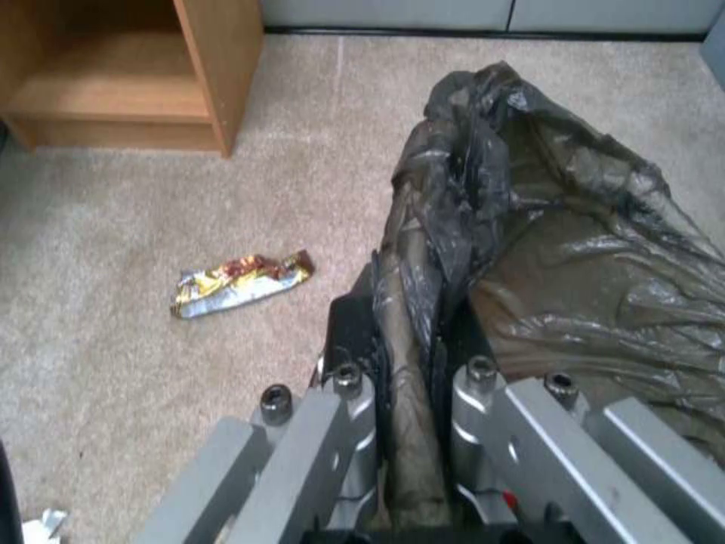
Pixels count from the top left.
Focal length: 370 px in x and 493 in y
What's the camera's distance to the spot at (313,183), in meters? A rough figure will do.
The depth is 0.64m.

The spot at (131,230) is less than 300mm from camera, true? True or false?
false

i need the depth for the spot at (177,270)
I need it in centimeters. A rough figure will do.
Around 57cm.

